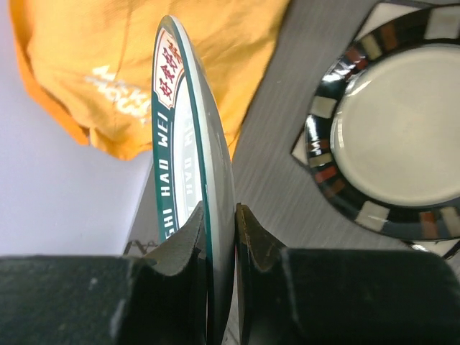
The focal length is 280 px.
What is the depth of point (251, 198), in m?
0.456
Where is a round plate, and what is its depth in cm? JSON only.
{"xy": [427, 217], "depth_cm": 26.1}
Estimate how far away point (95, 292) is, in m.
0.031
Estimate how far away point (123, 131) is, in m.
0.507
